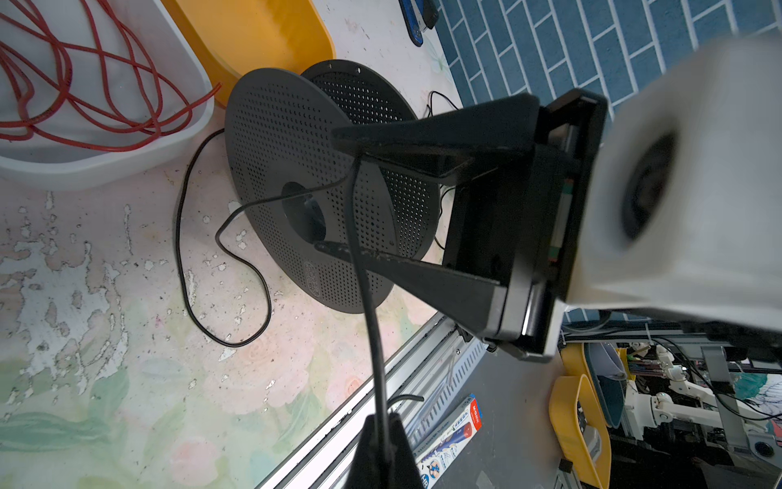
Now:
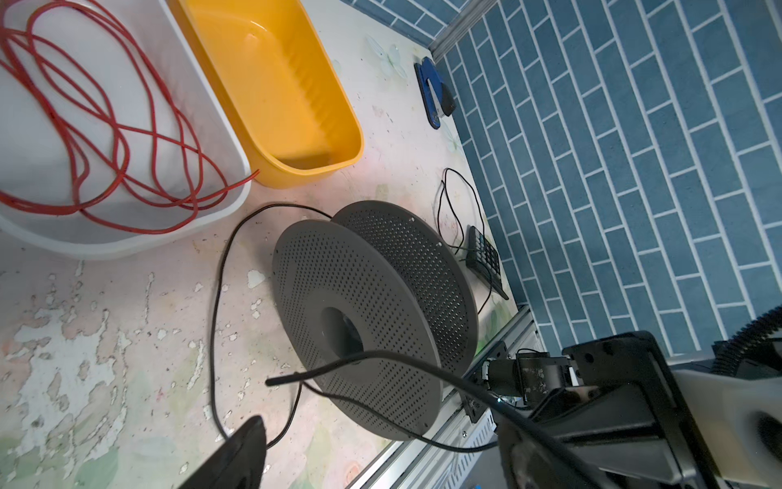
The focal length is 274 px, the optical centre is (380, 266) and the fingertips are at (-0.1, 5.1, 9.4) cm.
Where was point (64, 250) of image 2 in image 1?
[24, 169]
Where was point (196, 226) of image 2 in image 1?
[161, 146]
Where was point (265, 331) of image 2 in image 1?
[254, 261]
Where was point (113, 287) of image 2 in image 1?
[89, 220]
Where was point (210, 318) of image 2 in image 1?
[195, 249]
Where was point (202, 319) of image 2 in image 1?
[188, 250]
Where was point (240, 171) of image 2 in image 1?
[200, 88]
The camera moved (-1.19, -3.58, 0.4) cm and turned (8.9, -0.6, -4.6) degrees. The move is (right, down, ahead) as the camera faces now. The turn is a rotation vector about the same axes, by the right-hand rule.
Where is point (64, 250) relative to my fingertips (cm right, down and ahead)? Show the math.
Match in image 1: (24, 169)
Lens distortion: small, but non-square pixels can throw off triangulation
Depth by eye ≈ 17.4 cm
Right of the camera = (x - centre x) × depth / focal length = (64 - 380) × 17.4 / 274 = -20.1 cm
Down from the camera = (y - centre y) × depth / focal length = (250 - 266) × 17.4 / 274 = -1.0 cm
From the fingertips = (right, down, depth) - fingertips = (-20.1, -1.0, 17.4) - (-0.1, 5.1, 9.4) = (-20.0, -6.1, 8.0) cm
Between the fingers? no
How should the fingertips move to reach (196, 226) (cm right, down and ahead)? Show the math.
Match in image 1: (161, 146)
Lens distortion: small, but non-square pixels can throw off triangulation
Depth by eye ≈ 22.5 cm
Right of the camera ≈ -15.1 cm
Down from the camera ≈ -3.1 cm
From the fingertips = (right, down, depth) - fingertips = (-15.1, -3.1, 22.5) - (-0.1, 5.1, 9.4) = (-15.0, -8.2, 13.1) cm
Between the fingers? no
